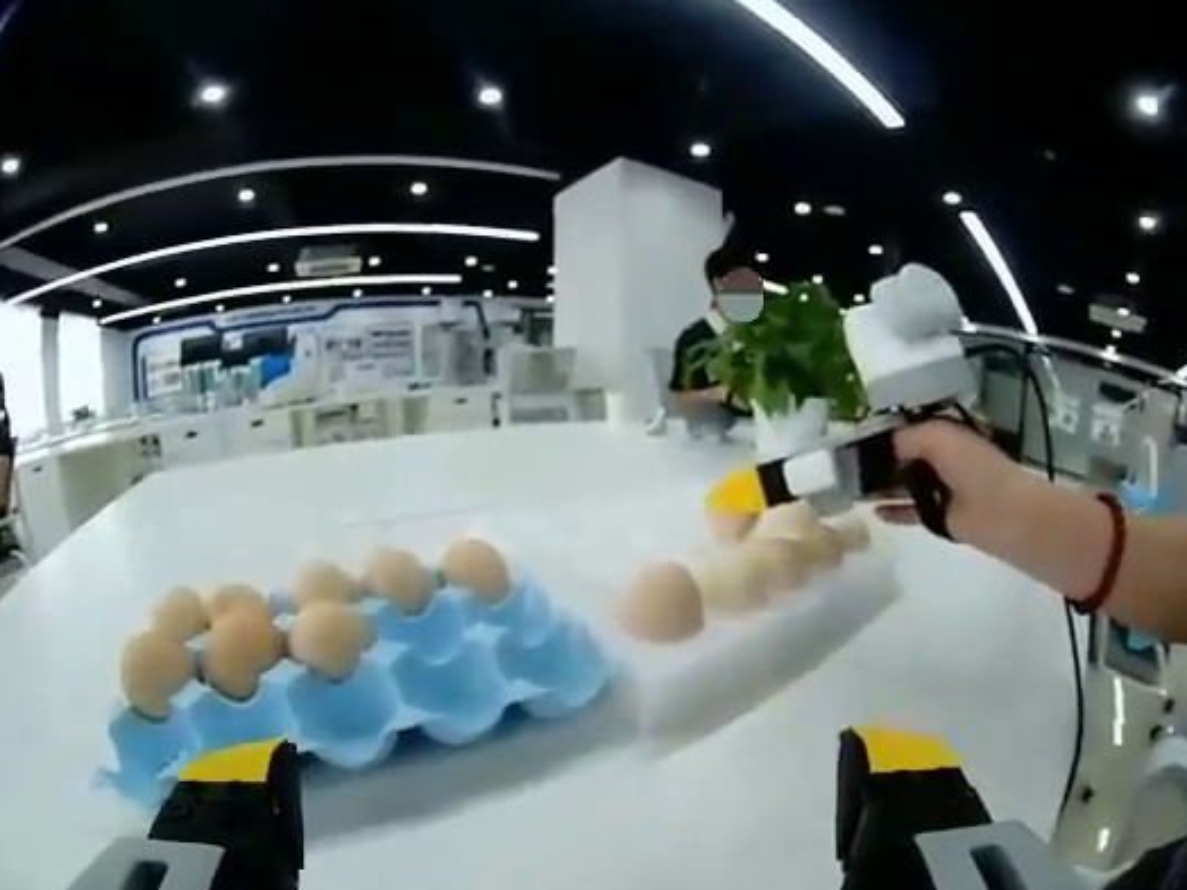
**Does the brown egg at (x=660, y=610) miss out on being the less distant of it and the white pillar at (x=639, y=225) from the lens?**
No.

**If this photo were rotated a quarter turn clockwise, which part would the potted plant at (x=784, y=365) end up in, top or bottom?**
Bottom.

**For someone behind the camera facing the same way, is the potted plant on their right-hand side?**
Yes.

**If a loop walks image rows from top to bottom, which of the potted plant or the white pillar does it hit first?**
The white pillar.

